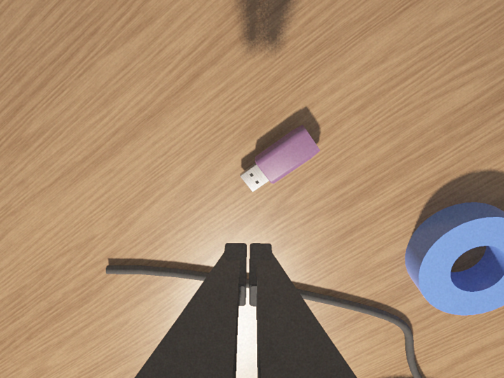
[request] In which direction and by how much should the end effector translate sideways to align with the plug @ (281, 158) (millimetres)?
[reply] 17 mm right
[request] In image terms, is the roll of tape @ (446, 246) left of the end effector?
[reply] No
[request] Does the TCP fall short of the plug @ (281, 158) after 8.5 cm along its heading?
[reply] No
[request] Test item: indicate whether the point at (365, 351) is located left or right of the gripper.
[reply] Right
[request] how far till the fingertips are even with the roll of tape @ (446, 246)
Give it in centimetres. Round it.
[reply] 5 cm
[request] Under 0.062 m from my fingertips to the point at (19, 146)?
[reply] No
